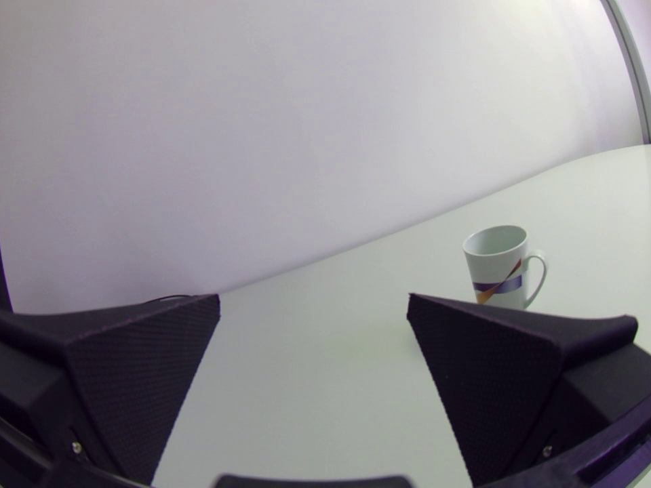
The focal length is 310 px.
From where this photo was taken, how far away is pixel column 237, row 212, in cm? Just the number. 75.9
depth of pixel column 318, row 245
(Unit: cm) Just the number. 79.1
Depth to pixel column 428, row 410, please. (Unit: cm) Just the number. 25.5
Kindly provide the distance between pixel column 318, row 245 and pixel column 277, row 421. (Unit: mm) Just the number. 525
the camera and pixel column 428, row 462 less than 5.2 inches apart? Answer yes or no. no
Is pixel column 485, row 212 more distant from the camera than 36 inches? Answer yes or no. no
